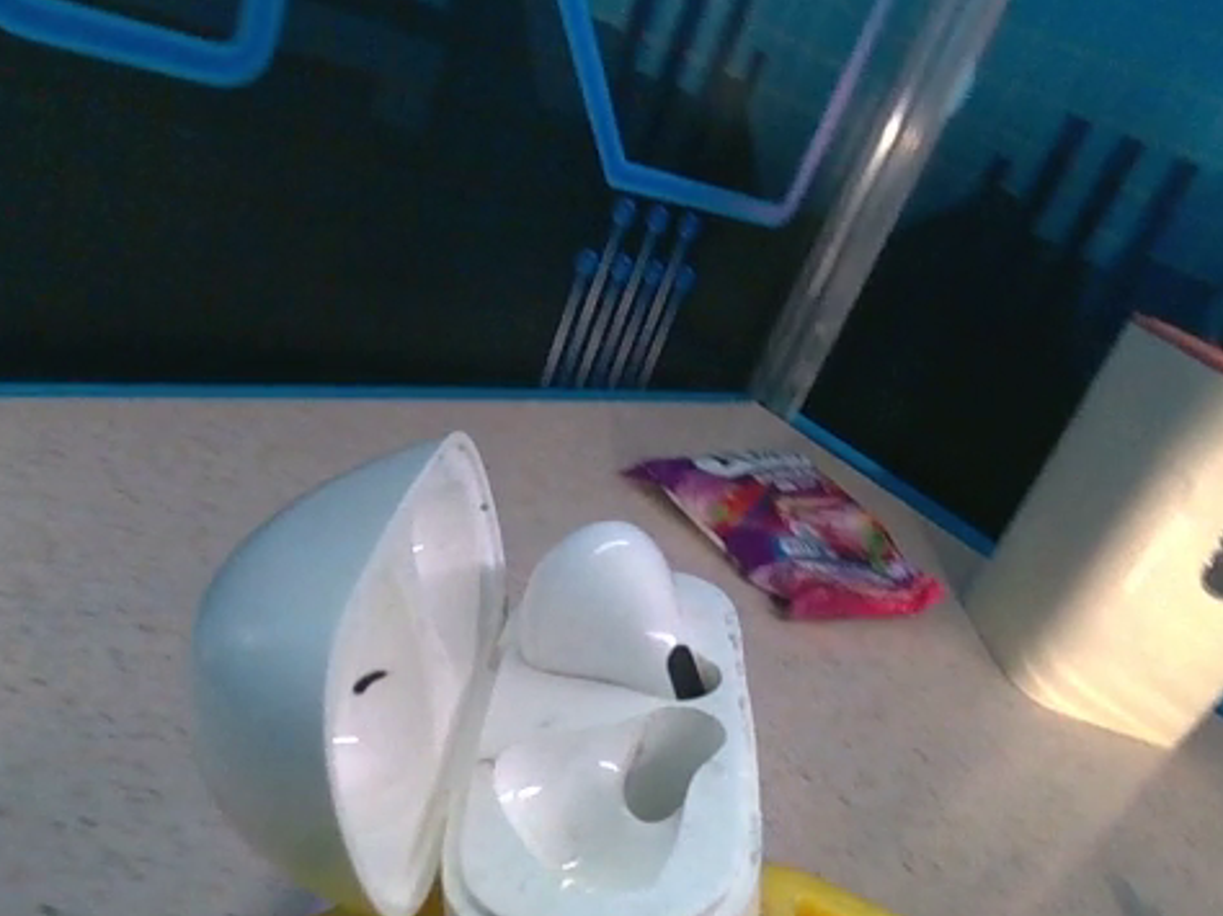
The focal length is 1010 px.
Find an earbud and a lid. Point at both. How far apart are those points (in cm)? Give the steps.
Earbud: pixel (599, 602), depth ≈ 7.9 cm
Lid: pixel (349, 625), depth ≈ 6.1 cm
Gap across the image ≈ 1.5 cm
Depth gap = 7.9 - 6.1 = 1.8 cm
Straight-line distance = sqrt(gap across the image^2 + depth gap^2) = sqrt(1.5^2 + 1.8^2) = 2.3 cm
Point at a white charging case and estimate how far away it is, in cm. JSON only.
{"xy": [388, 744], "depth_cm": 6.6}
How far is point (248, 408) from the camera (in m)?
0.52
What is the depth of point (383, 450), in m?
0.53
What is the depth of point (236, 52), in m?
0.46
